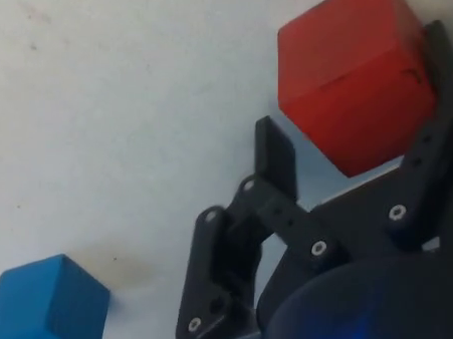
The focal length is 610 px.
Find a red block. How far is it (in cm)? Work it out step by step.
Pixel: (355, 85)
Edge pixels: (292, 121), (422, 40)
Apparent size = √((422 − 292)² + (121 − 40)²) = 153 px
Actual size ≈ 5.5 cm
Depth = focal length × actual size / apparent size = 610 × 5.5 / 153 = 21.9 cm
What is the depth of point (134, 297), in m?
0.408
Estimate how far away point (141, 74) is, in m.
0.271
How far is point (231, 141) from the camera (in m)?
0.300
